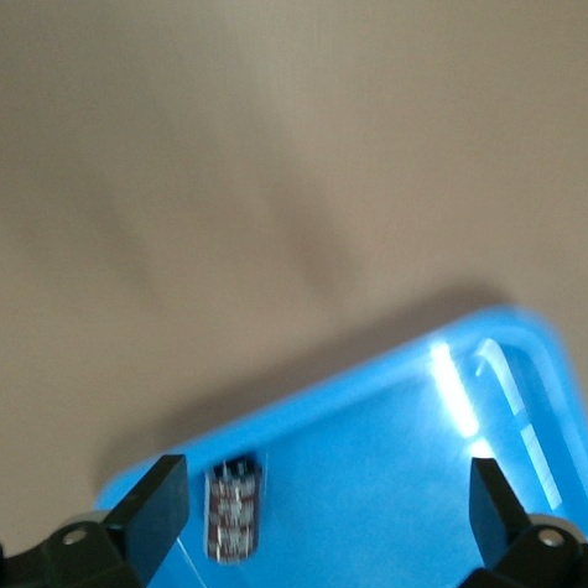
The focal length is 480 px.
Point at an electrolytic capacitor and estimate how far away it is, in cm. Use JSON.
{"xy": [233, 508], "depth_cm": 24.5}
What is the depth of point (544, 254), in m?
0.267
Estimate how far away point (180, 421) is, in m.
0.268
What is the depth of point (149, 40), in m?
0.238
